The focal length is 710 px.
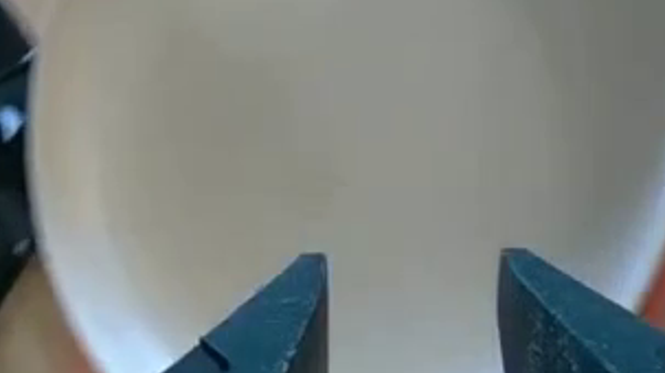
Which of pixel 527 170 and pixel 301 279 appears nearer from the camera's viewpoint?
pixel 301 279

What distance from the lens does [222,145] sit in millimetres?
225

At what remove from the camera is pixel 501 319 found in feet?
0.329

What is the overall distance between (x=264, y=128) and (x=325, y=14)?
39 mm

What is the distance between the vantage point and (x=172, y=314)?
0.218 metres

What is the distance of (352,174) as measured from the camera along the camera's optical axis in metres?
0.204

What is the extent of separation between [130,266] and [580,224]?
13.6cm

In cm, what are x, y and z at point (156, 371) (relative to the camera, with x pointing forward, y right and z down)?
(21.1, -5.1, 5.4)

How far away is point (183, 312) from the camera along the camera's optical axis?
0.218 metres

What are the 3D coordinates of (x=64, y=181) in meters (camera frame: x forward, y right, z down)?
(0.230, -0.086, -0.002)

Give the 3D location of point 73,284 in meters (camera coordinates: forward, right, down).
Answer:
(0.219, -0.078, 0.029)

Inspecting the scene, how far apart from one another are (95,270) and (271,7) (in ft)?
0.319

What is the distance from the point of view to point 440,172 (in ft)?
0.618

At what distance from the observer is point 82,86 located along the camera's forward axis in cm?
23.4

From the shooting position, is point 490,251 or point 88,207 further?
point 88,207

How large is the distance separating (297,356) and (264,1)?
16.3 centimetres

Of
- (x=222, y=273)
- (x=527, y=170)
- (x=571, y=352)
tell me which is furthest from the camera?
(x=222, y=273)

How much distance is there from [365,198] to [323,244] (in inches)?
0.73

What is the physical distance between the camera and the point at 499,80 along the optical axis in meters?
0.180

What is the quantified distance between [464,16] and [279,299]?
0.123 m

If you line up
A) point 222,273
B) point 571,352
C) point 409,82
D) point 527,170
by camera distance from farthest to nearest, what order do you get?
1. point 222,273
2. point 409,82
3. point 527,170
4. point 571,352

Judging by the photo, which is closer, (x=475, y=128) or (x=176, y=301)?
(x=475, y=128)

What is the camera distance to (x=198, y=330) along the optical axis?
21.5cm
